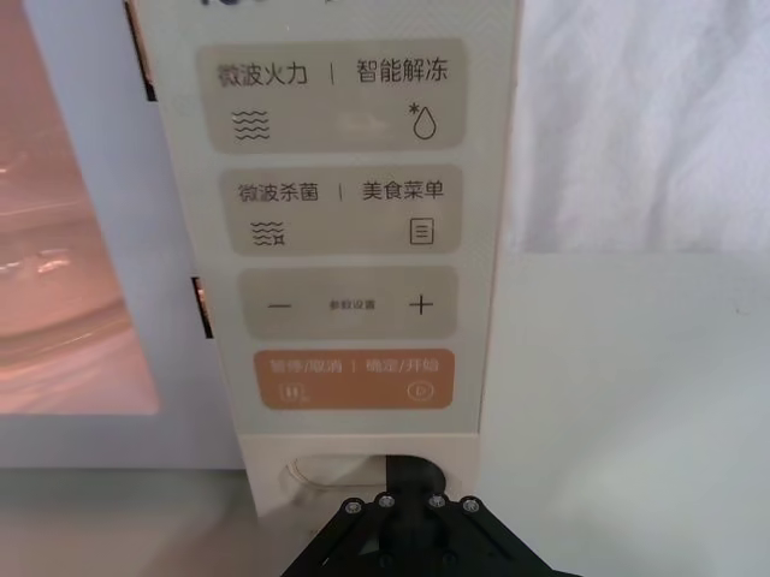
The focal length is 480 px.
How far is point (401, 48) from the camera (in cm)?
9.9
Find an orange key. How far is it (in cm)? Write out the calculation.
Location: (351, 379)
Edges: (256, 379), (454, 379)
Apparent span = 454 - 256 = 198 px
Physical span ≈ 5.9 cm
Depth = focal length · physical span / apparent span = 480 · 5.9 / 198 = 14.3 cm
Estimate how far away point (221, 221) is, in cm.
11.8
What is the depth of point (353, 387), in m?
0.143
